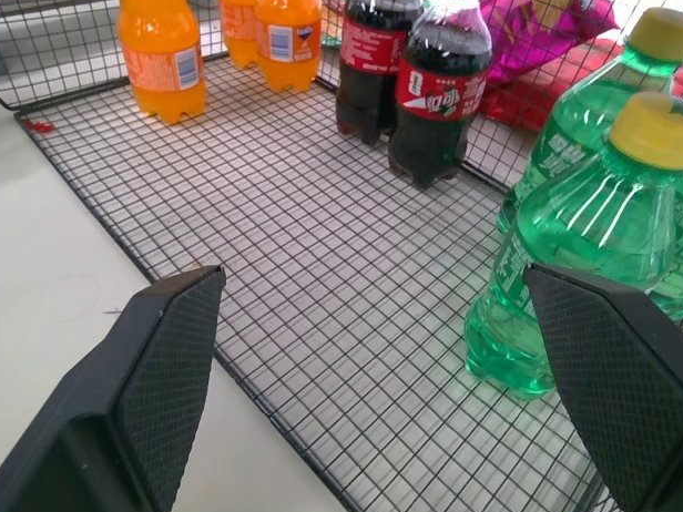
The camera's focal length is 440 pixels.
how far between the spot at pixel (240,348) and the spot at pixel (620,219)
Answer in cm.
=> 19.3
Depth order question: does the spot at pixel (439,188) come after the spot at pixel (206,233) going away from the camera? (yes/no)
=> yes
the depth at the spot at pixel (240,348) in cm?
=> 24.8
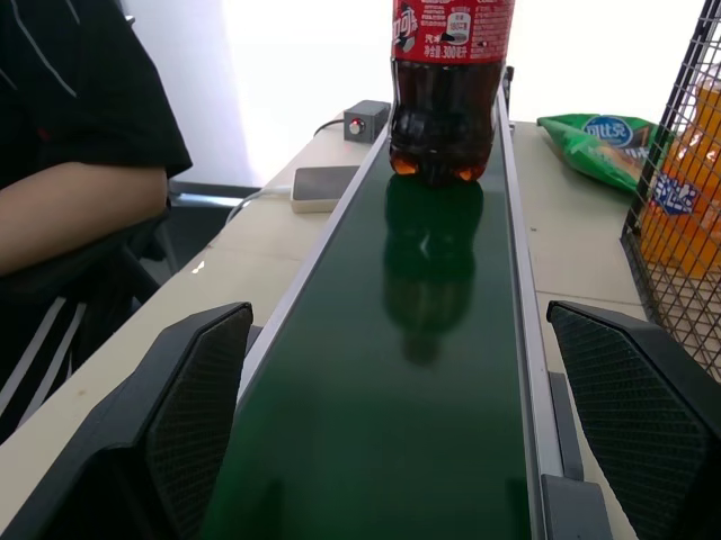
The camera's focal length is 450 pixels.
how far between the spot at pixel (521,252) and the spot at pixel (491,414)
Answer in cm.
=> 9.4
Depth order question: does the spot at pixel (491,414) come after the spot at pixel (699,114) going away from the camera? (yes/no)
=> no
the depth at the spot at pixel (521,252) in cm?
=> 20.0
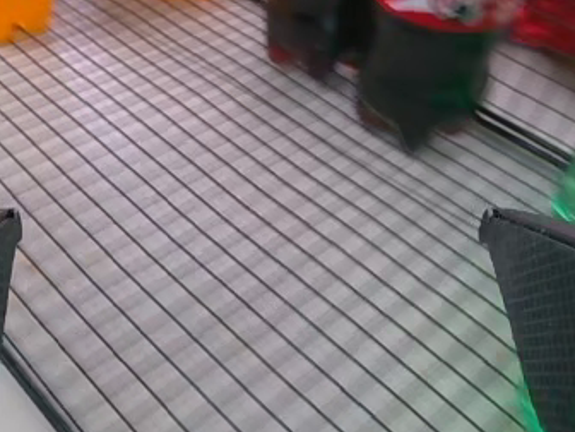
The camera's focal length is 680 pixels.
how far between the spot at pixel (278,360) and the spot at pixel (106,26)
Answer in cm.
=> 23.7
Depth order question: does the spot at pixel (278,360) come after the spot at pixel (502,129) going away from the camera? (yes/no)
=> no
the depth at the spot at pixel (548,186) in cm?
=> 33.5
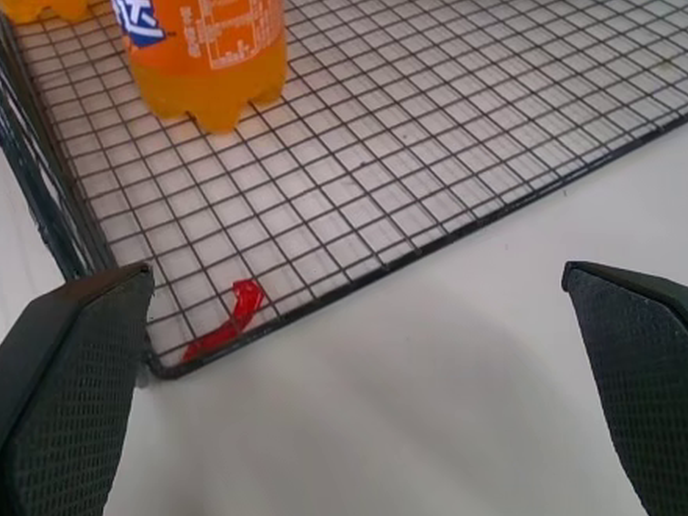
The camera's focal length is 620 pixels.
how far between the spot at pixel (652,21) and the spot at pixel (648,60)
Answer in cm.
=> 3.2
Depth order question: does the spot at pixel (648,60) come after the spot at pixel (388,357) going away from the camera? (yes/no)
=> yes
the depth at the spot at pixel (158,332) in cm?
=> 18.9
